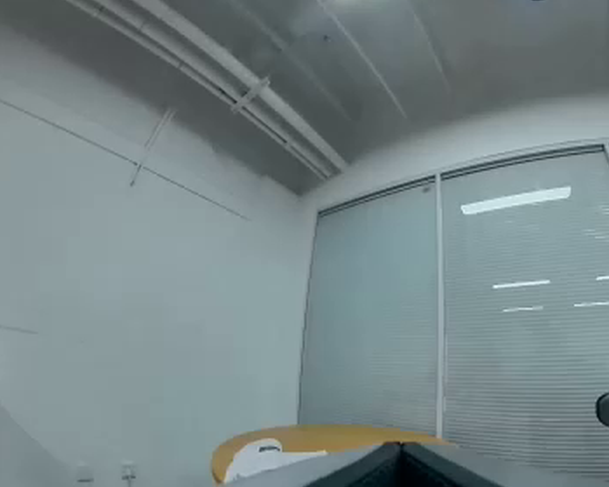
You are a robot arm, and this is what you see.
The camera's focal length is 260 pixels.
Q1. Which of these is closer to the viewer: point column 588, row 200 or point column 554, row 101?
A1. That's point column 588, row 200.

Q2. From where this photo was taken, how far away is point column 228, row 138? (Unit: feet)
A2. It's about 8.0 ft away.

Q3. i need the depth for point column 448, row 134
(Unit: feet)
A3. About 6.1 ft.

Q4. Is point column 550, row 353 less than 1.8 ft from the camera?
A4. no

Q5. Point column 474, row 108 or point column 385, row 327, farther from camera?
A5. point column 474, row 108

